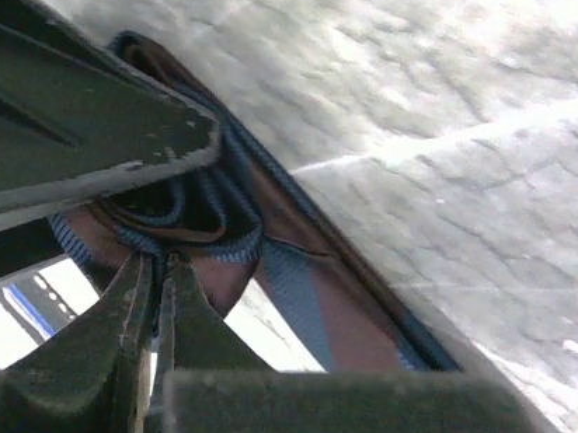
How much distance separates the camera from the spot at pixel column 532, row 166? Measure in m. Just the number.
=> 0.11
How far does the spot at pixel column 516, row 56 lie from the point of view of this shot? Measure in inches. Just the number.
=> 4
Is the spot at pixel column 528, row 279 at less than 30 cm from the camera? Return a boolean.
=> true
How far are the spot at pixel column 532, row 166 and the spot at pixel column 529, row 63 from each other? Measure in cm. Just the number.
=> 2
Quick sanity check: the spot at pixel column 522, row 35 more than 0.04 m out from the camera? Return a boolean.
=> true
